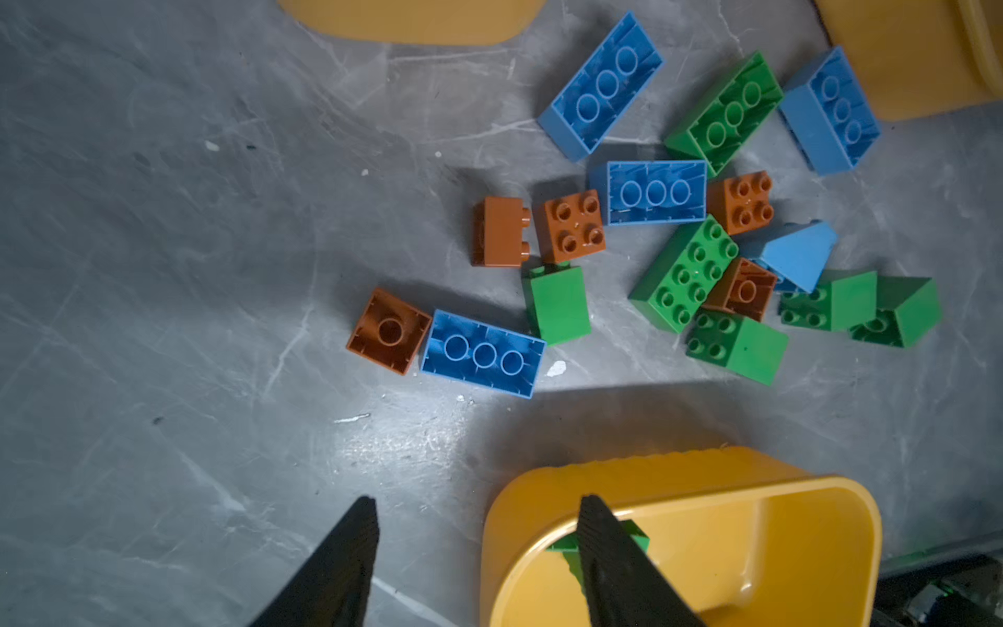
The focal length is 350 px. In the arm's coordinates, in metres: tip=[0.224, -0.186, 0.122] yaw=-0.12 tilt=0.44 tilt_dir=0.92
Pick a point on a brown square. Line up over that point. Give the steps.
Brown square: pixel (389, 332)
Where the gripper would land: (434, 392)
Error right in the picture ≈ -0.024 m
Error up in the picture ≈ 0.036 m
Picture right, in the arm's axes = (cos(yaw), sin(yaw)) = (cos(-0.12), sin(-0.12)) = (0.993, -0.120)
Picture up, in the arm's axes = (-sin(yaw), cos(yaw)) = (0.120, 0.993)
Move = error right · picture right + error up · picture up = -0.024 · (0.993, -0.120) + 0.036 · (0.120, 0.993) = (-0.020, 0.039) m
New position = tip + move = (0.224, -0.186) + (-0.020, 0.039) = (0.204, -0.147) m
Length of the move = √((-0.020)² + 0.039²) = 0.044 m
Already lined up (within 0.02 m)? 0.044 ≥ 0.02, so no
